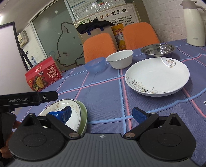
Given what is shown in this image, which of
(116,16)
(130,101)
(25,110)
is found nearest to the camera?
(130,101)

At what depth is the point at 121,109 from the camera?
0.201 metres

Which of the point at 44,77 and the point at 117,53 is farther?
the point at 44,77

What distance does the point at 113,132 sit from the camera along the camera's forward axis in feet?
0.523

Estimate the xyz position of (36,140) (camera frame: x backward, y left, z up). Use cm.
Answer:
(-4.1, 4.1, -3.5)

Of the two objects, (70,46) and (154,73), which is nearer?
(154,73)

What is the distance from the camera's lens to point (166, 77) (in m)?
0.220

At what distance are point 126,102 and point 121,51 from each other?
265mm

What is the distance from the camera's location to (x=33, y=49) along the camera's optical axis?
154.1 centimetres

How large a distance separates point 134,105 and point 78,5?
5.048 ft

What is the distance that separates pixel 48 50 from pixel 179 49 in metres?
1.916

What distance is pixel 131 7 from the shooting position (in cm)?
98.3

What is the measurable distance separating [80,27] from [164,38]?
1.079 m

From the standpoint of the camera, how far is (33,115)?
7.2 cm

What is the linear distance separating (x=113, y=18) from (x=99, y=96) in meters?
1.301

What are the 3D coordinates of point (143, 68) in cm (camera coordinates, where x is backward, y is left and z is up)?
(-27.8, -12.6, 4.7)

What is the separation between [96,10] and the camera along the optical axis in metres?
1.089

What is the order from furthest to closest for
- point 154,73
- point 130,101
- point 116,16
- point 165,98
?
point 116,16, point 154,73, point 130,101, point 165,98

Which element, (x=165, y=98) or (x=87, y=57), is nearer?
(x=165, y=98)

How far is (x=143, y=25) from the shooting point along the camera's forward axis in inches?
31.41

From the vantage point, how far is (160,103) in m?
0.168

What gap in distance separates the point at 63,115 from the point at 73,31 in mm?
1563

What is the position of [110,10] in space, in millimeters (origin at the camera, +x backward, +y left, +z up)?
(-1063, -111, 1035)
